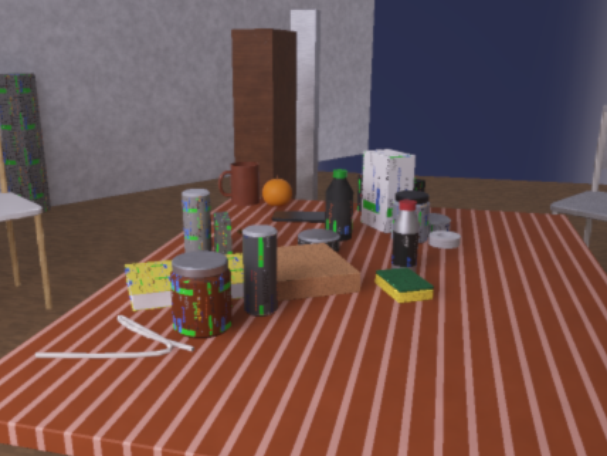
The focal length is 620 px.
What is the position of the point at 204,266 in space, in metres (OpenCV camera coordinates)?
(-0.136, 0.053, 0.846)

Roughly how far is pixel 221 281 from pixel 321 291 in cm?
22.2

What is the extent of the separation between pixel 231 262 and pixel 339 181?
1.072 ft

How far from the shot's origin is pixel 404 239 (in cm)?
111.2

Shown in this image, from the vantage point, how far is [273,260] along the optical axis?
3.034 ft

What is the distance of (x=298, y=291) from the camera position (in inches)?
39.76

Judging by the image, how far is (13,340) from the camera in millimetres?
2387

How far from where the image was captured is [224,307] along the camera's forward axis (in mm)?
870

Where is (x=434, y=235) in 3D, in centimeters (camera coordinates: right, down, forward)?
(27.4, 1.5, 130.9)

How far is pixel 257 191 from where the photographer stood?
162.5 centimetres

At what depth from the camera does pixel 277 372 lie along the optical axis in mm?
780

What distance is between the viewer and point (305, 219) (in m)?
1.462

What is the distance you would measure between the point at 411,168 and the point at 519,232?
0.284 metres

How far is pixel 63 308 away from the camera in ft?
8.817

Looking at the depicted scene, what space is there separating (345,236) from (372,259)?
128 millimetres

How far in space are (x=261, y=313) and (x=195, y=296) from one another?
0.133 m

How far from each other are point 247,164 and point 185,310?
853 mm

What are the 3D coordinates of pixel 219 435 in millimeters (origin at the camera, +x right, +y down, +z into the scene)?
(-90, 221, 649)
